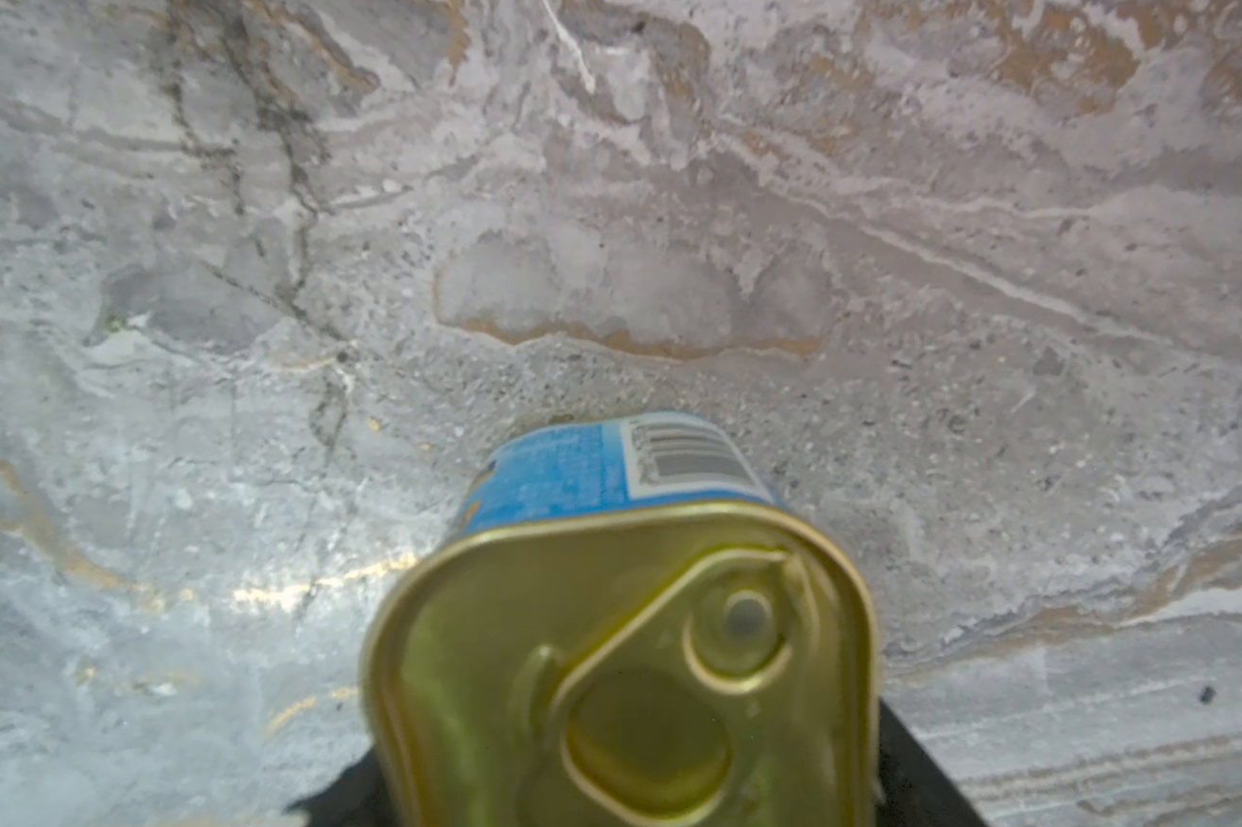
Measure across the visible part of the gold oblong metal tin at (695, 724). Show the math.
True size: about 5.4 cm
Edges: (370, 726), (876, 724)
Size in pixels = sqrt((876 - 370)^2 + (726 - 724)^2) = 506 px
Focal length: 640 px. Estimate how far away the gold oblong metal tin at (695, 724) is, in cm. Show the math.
Distance from the camera = focal length * true size / size in pixels = 640 * 5.4 / 506 = 6.8 cm
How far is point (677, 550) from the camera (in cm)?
6.7
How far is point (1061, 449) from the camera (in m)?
0.122
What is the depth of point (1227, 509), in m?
0.126
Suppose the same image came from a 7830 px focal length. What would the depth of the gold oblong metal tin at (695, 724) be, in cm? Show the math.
Distance from the camera = focal length * true size / size in pixels = 7830 * 5.4 / 506 = 83.6 cm
